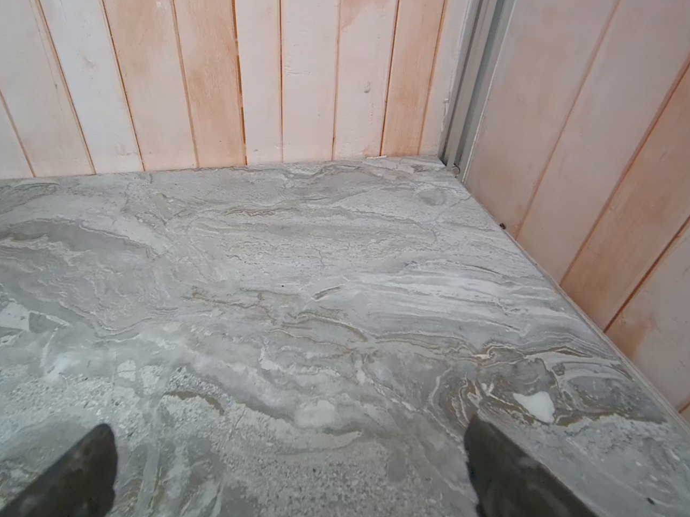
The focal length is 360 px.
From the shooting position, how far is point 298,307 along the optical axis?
0.893 feet

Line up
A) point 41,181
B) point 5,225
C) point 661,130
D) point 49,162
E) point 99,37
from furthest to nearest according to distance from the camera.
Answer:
point 49,162, point 41,181, point 99,37, point 5,225, point 661,130

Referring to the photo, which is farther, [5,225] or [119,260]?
[5,225]

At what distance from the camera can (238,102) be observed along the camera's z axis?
41.9 centimetres

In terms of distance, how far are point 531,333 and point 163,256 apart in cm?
29.7

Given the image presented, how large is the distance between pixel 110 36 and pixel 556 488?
487 millimetres

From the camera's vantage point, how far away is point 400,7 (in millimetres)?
397

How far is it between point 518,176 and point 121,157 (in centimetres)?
48.2

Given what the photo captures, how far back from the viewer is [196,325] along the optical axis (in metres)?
0.251

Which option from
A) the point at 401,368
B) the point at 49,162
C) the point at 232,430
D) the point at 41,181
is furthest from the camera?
the point at 49,162

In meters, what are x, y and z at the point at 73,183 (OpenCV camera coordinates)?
(-0.323, -0.082, 0.384)

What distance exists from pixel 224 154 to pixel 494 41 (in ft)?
1.097

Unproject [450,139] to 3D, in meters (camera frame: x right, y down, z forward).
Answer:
(0.132, -0.145, 0.485)

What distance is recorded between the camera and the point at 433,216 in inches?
14.93

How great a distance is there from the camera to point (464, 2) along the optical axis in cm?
40.6

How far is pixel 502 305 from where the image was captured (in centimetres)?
29.3

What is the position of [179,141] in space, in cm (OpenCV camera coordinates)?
(-21.3, -14.0, 43.0)

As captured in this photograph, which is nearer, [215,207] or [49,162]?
[215,207]

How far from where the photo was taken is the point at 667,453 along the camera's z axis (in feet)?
0.732

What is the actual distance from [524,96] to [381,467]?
0.374 meters

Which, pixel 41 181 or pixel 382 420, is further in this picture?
pixel 41 181

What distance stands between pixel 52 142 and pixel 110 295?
0.919 feet

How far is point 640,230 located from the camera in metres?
0.311
